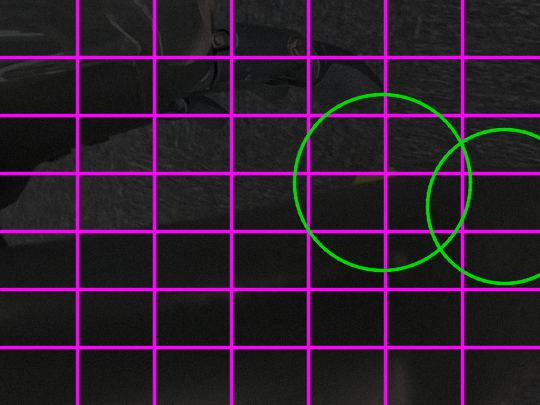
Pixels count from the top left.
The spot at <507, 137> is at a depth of 31.7 cm.
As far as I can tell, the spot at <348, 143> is 36.8 cm from the camera.
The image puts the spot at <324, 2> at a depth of 36.4 cm.
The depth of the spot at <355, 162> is 36.7 cm.
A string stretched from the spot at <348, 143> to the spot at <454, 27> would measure 12.7 cm.
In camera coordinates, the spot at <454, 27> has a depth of 32.6 cm.
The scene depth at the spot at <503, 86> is 31.6 cm.
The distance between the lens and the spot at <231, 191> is 41.7 cm.
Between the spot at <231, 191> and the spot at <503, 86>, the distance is 26.0 cm.
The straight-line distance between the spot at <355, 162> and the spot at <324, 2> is 14.8 cm.
